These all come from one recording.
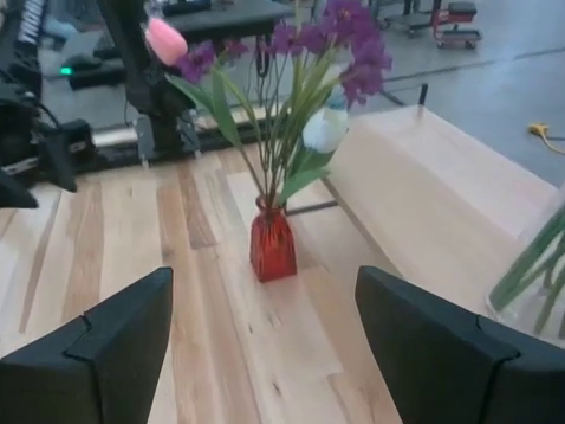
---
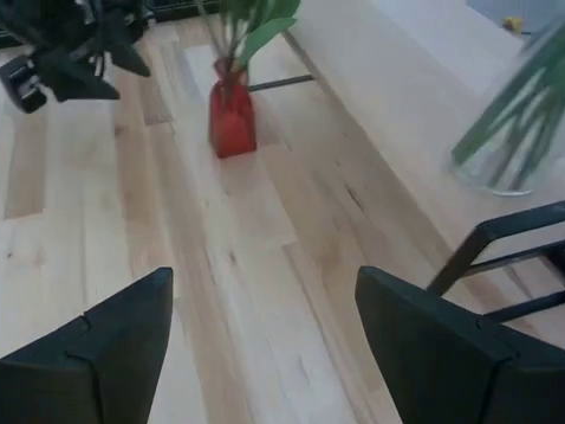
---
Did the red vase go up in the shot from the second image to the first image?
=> No
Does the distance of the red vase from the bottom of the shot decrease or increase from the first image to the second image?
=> Increase
